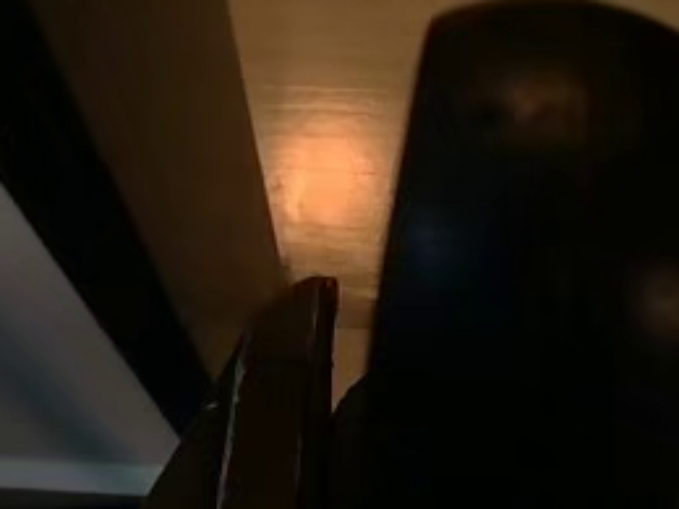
| the surface at [265, 497] z distance from camera | 7.5 centimeters |
| the surface at [24, 356] farther than the surface at [267, 463] by | 29.9 centimeters |
| the surface at [317, 507] depth from viewpoint | 7.7 centimeters |
| the surface at [244, 395] range from camera | 8.4 centimeters |
| measured distance the surface at [265, 497] to the surface at [244, 395] | 1.0 centimeters |
